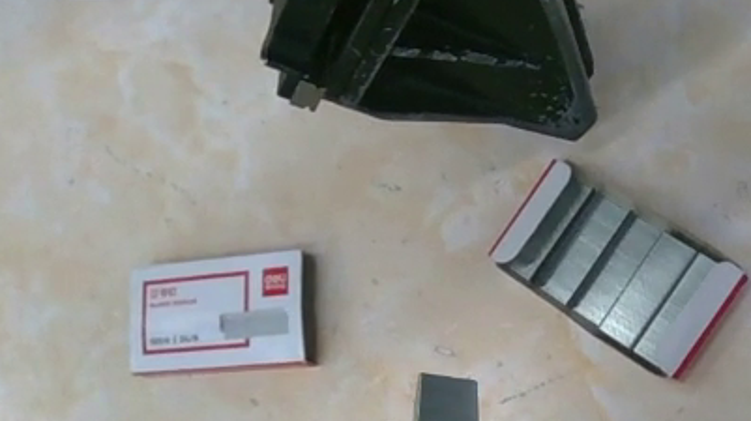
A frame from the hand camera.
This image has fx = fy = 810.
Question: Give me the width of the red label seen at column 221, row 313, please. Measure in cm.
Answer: 4.0

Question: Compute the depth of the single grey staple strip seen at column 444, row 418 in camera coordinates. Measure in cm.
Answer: 16.1

